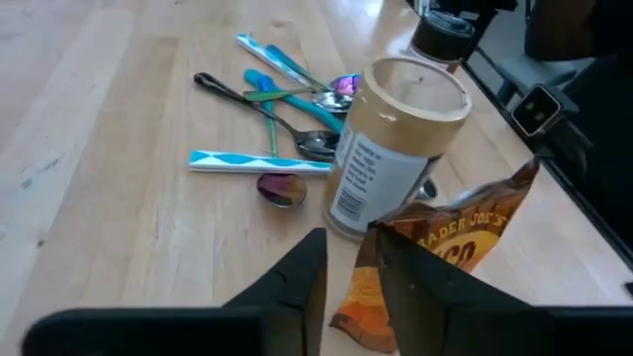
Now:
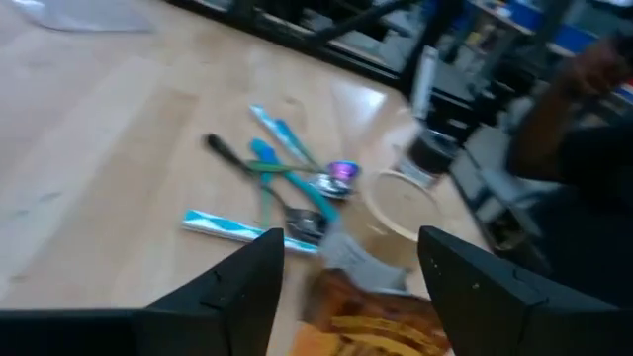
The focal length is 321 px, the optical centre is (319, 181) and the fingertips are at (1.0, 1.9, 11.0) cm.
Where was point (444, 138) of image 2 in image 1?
[454, 20]
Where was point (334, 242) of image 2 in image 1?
[346, 148]
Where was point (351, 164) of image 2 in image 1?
[356, 76]
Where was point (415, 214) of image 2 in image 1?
[435, 94]
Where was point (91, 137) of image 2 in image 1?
[77, 99]
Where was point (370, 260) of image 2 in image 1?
[388, 156]
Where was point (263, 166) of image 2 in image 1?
[262, 95]
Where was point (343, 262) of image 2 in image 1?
[358, 164]
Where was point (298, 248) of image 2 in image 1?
[313, 168]
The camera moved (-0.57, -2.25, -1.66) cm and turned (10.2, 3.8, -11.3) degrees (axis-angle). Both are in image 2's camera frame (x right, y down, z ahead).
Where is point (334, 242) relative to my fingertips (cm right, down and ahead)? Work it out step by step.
Same point in image 1: (346, 148)
Lens distortion: small
Corrected for the turn = (346, 148) rotated by (-10.2, -3.8, 11.3) degrees = (325, 209)
Disparity in y = 209 − 242 = -33 px
Pixels from centre = 209 − 181 = 28 px
Depth = (focal length × move down − pixels from centre × move ahead) / disparity = (321 × (-2.25) − 28 × (-1.66)) / (-33) = (-722.25 − (-46.48)) / (-33) = -675.77 / (-33) = 20.5 cm
Right of the camera = (x − centre x) × depth / focal length = (334 − 319) × 20.5 / 321 = 1.0 cm
Down from the camera = (y − centre y) × depth / focal length = (242 − 181) × 20.5 / 321 = 3.9 cm
From the fingertips = (right, down, depth) − fingertips = (1.0, 3.9, 20.5) − (1.0, 1.9, 11.0) = (0.0, 2.0, 9.5) cm
Is that point where the fingertips would close? no
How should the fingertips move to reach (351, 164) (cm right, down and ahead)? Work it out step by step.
Same point in image 1: (356, 76)
Lens distortion: small
Corrected for the turn = (356, 76) rotated by (-10.2, -3.8, 11.3) degrees = (347, 143)
Disparity in y = 143 − 164 = -21 px
Pixels from centre = 143 − 181 = -38 px
Depth = (focal length × move down − pixels from centre × move ahead) / disparity = (321 × (-2.25) − (-38) × (-1.66)) / (-21) = (-722.25 − 63.08) / (-21) = -785.33 / (-21) = 37.4 cm
Right of the camera = (x − centre x) × depth / focal length = (351 − 319) × 37.4 / 321 = 3.7 cm
Down from the camera = (y − centre y) × depth / focal length = (164 − 181) × 37.4 / 321 = -2.0 cm
From the fingertips = (right, down, depth) − fingertips = (3.7, -2.0, 37.4) − (1.0, 1.9, 11.0) = (2.7, -3.9, 26.4) cm
Is that point where the fingertips would close? no
